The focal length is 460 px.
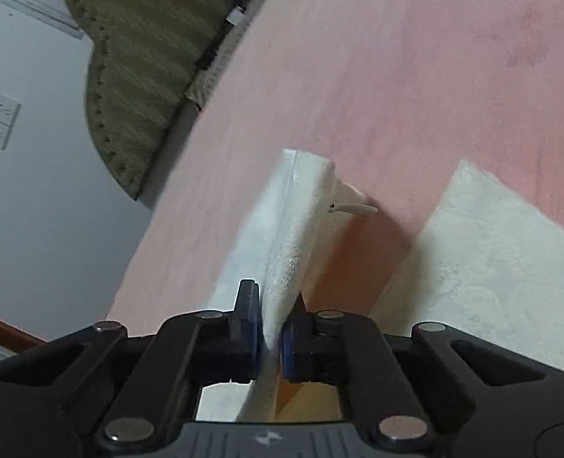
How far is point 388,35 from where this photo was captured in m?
0.26

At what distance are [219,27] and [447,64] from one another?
122.8 centimetres

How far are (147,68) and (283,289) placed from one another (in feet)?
4.40

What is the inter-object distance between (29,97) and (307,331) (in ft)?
4.95

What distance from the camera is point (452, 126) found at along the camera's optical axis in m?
0.18

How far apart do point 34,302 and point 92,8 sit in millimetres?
1080

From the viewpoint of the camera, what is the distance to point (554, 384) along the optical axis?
65 mm

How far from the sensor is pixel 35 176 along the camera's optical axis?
1395 mm

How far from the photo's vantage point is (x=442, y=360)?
3.13 inches

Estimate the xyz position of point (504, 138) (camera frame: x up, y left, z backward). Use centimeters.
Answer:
(3.0, -7.9, -14.9)

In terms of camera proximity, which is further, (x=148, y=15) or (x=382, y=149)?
(x=148, y=15)

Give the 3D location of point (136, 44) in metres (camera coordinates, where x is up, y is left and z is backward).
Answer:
(0.541, 0.433, -1.262)

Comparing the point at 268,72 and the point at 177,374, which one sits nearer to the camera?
the point at 177,374

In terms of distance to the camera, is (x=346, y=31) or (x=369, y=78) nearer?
(x=369, y=78)

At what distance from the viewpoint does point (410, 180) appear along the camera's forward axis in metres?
0.19

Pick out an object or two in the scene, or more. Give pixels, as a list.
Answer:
- flat leg (541, 296)
- hem (297, 226)

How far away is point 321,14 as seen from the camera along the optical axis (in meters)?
0.38

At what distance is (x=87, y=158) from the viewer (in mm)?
1404
